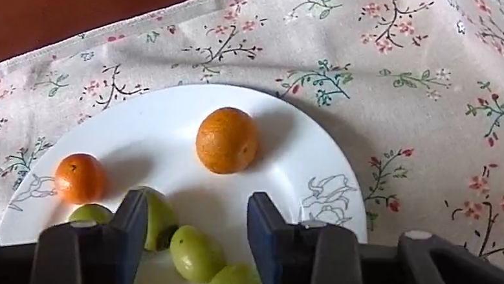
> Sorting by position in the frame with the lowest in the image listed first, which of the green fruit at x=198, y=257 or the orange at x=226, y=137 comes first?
The green fruit.
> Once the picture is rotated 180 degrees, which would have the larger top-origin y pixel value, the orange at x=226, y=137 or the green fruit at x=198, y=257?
The orange.
